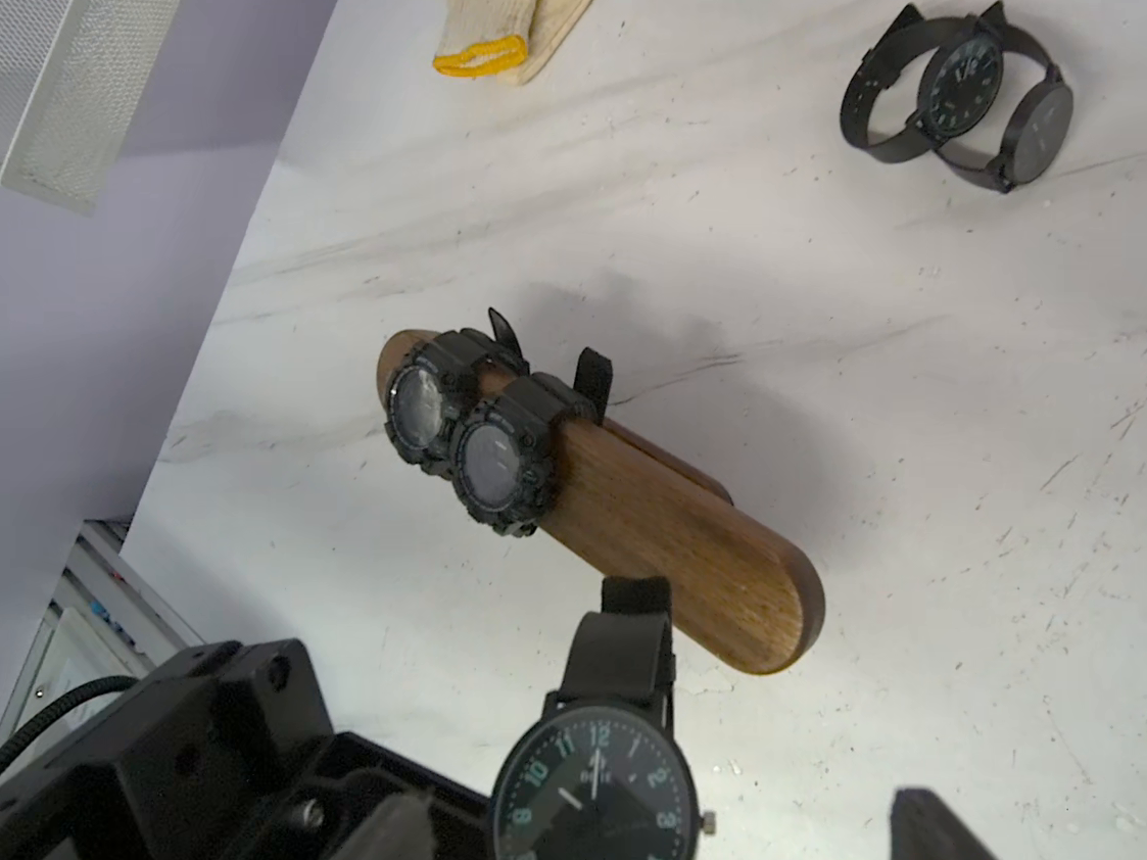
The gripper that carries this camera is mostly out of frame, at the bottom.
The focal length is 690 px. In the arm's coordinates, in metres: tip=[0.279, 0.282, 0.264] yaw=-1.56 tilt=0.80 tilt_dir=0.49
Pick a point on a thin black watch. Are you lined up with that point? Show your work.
Thin black watch: pixel (595, 839)
Where the gripper would land if it went straight down: (884, 680)
Gap right in the picture ~ -0.026 m
Gap up in the picture ~ -0.012 m
Picture right, in the arm's axes = (cos(yaw), sin(yaw)) = (cos(-1.56), sin(-1.56)) = (0.011, -1.000)
Picture up, in the arm's axes = (-sin(yaw), cos(yaw)) = (1.000, 0.011)
Move = gap right * picture right + gap up * picture up = -0.026 * (0.011, -1.000) + (-0.012) * (1.000, 0.011) = (-0.012, 0.026) m
New position = tip + move = (0.279, 0.282) + (-0.012, 0.026) = (0.267, 0.308) m
Length of the move = sqrt((-0.012)**2 + 0.026**2) = 0.029 m
Lined up (within 0.02 m)? 0.029 >= 0.02, so no
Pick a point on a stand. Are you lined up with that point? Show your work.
Stand: pixel (671, 539)
Where the gripper would land if it went straight down: (884, 680)
Gap right in the picture ~ -0.067 m
Gap up in the picture ~ 0.054 m
Picture right, in the arm's axes = (cos(yaw), sin(yaw)) = (cos(-1.56), sin(-1.56)) = (0.011, -1.000)
Picture up, in the arm's axes = (-sin(yaw), cos(yaw)) = (1.000, 0.011)
Move = gap right * picture right + gap up * picture up = -0.067 * (0.011, -1.000) + 0.054 * (1.000, 0.011) = (0.053, 0.068) m
New position = tip + move = (0.279, 0.282) + (0.053, 0.068) = (0.332, 0.350) m
Length of the move = sqrt(0.053**2 + 0.068**2) = 0.086 m
Lined up (within 0.02 m)? 0.086 >= 0.02, so no
